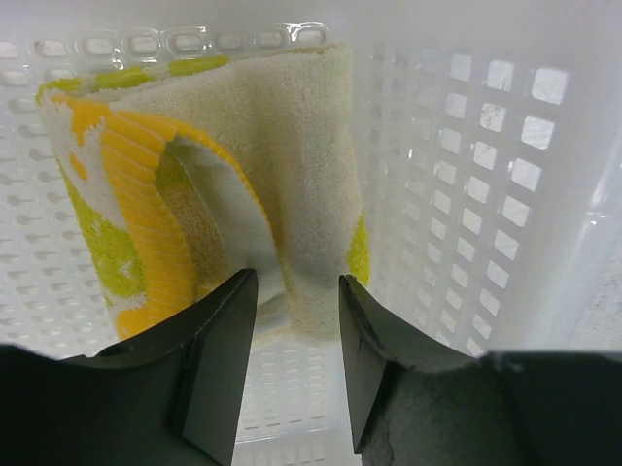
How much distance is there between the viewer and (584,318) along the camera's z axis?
27.4 cm

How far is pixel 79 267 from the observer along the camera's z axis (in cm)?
18.4

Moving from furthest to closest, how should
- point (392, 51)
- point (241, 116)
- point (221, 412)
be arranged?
point (392, 51)
point (241, 116)
point (221, 412)

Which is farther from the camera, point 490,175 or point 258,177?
point 490,175

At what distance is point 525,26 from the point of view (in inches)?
6.23

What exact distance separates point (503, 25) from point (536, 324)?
20.4cm

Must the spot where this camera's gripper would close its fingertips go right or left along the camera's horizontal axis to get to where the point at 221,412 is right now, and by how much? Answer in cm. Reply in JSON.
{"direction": "left", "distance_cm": 1.8}

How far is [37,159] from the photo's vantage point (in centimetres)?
15.5

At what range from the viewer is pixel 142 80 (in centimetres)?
13.5

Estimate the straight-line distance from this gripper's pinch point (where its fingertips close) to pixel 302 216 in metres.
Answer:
0.03

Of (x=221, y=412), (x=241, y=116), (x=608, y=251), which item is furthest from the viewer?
(x=608, y=251)

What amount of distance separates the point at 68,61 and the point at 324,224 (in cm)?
11.1

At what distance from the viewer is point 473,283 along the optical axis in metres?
0.24

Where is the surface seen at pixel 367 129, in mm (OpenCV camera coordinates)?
(27, -49, 172)

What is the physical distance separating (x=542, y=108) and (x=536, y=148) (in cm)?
2.0

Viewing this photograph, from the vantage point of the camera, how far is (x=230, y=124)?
12.1 cm

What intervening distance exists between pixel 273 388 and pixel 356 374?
0.17 metres

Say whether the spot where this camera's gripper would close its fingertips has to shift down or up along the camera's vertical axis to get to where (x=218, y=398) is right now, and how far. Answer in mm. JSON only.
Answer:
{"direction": "down", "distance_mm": 23}

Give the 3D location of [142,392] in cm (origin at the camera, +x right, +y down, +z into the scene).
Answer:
(-2.4, 2.2, 5.4)

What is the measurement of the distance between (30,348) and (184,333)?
0.18m

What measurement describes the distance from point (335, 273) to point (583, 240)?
17.8cm

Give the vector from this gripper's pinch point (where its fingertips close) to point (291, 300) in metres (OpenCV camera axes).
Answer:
(-0.002, 0.009, 0.009)

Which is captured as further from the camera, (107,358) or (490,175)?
(490,175)

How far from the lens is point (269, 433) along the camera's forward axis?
277mm

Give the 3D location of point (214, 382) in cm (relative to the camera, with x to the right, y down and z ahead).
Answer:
(-2.3, 3.5, 9.1)

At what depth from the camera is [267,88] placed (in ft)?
0.38

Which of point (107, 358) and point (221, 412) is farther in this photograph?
point (221, 412)
